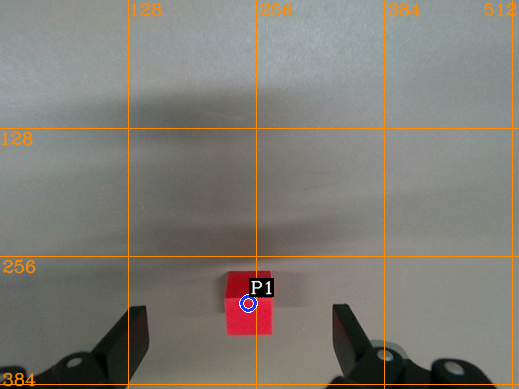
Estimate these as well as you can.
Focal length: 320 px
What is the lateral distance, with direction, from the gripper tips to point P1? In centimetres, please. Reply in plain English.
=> Approximately 0.2 cm to the right.
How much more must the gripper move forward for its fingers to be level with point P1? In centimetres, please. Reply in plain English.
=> Estimated 6.2 cm.
